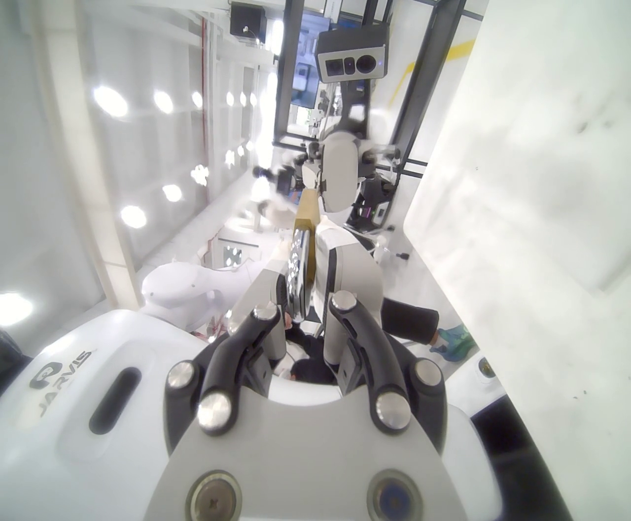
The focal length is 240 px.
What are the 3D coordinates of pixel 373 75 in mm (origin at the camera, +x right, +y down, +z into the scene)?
(58, -173, 223)

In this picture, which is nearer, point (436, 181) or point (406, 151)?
point (436, 181)

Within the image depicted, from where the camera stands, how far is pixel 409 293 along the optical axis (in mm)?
1659

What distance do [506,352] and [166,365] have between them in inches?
15.37

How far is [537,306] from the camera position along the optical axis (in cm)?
22.5

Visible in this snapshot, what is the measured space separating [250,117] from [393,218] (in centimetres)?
505.9

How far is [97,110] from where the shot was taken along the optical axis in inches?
122.72

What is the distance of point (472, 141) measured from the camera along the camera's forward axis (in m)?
0.37

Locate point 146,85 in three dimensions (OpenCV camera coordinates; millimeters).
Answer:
(-2743, -2757, 3660)

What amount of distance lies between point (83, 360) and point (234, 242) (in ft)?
16.73

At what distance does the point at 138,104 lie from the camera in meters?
3.63

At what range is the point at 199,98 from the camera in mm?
4596

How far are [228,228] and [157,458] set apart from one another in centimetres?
538.5

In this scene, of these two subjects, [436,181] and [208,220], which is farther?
[208,220]

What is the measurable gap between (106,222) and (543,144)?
474.6cm

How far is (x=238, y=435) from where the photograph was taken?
0.179 feet

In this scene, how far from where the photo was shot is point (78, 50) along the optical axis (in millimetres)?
2646

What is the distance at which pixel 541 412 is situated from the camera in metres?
0.20

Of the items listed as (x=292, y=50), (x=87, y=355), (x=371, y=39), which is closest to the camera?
(x=371, y=39)

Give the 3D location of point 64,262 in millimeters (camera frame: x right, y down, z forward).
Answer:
(-3666, 123, 3276)

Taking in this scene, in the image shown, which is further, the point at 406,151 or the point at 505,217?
the point at 406,151

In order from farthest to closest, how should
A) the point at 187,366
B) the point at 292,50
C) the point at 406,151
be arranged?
the point at 406,151 → the point at 292,50 → the point at 187,366

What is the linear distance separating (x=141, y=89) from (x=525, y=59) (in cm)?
512.9
